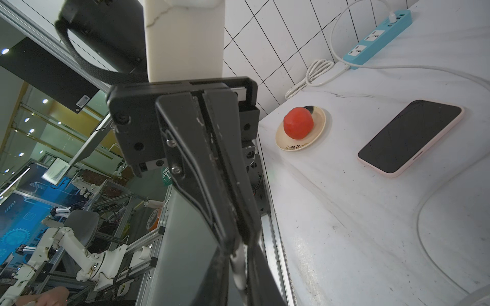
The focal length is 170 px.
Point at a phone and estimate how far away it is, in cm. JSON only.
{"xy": [426, 119], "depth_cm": 31.0}
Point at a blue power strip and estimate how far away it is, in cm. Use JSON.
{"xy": [387, 31], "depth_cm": 45.5}
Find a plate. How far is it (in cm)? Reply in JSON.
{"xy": [286, 143], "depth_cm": 50.8}
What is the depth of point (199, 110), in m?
0.093
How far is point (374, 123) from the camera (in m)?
0.373
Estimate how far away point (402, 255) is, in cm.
24.4
